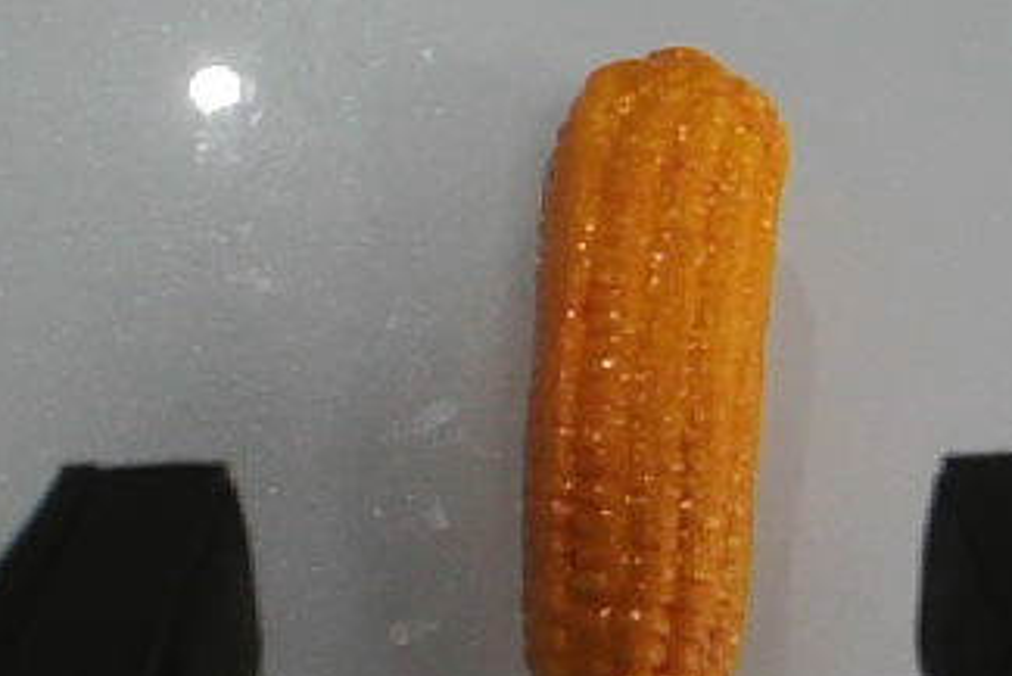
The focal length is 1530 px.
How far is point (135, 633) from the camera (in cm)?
8.9
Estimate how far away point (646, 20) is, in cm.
34.8
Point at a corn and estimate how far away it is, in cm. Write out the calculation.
Pixel: (667, 172)
Edges: (532, 421), (758, 440)
Size in pixels = √((758 − 532)² + (440 − 421)²) = 227 px
Real size ≈ 4.0 cm
Distance = focal length × real size ÷ size in pixels = 1530 × 4.0 ÷ 227 = 27.0 cm
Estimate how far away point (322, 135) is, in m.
0.329
